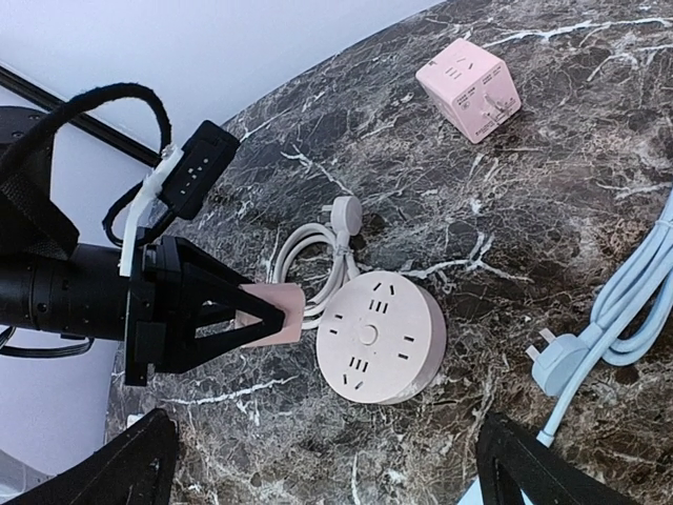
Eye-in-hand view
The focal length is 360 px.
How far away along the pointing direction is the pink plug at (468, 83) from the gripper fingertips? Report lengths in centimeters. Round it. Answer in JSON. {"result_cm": 21}
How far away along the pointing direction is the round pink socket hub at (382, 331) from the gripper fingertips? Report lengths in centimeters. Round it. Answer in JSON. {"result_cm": 14}
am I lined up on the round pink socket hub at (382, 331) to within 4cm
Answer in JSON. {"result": false}
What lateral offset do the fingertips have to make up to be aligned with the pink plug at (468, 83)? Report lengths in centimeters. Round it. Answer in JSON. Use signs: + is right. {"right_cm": 11}
